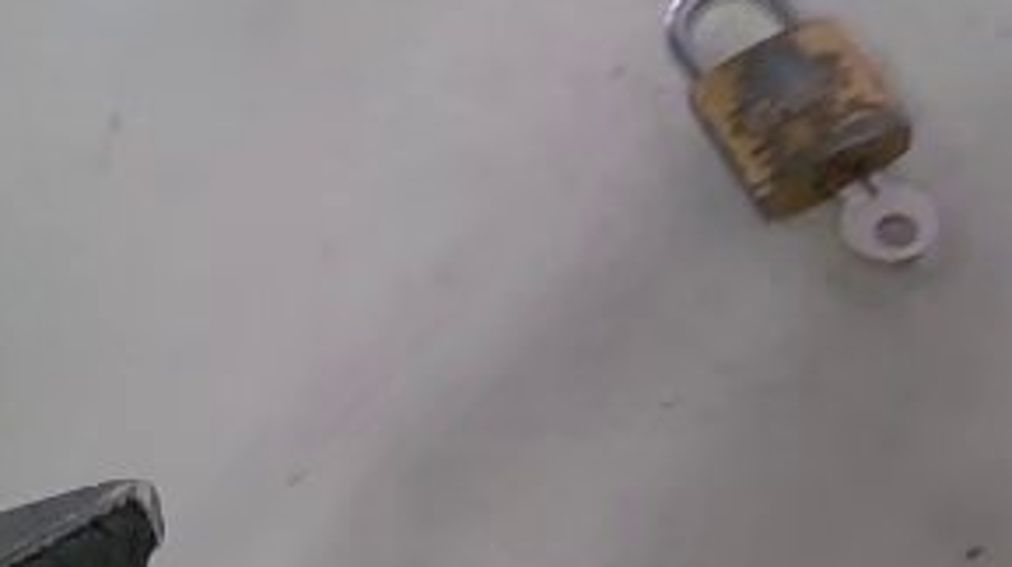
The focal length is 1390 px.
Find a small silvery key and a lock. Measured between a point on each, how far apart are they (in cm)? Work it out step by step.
Small silvery key: pixel (884, 222), depth ≈ 17.5 cm
Lock: pixel (793, 110), depth ≈ 18.2 cm
Gap in the image plane ≈ 1.9 cm
Depth gap = 18.2 - 17.5 = 0.7 cm
Distance = √(gap in the image plane² + depth gap²) = √(1.9² + 0.7²) = 2.0 cm
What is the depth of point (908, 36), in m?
0.185
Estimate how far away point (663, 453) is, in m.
0.170
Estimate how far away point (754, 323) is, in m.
0.174
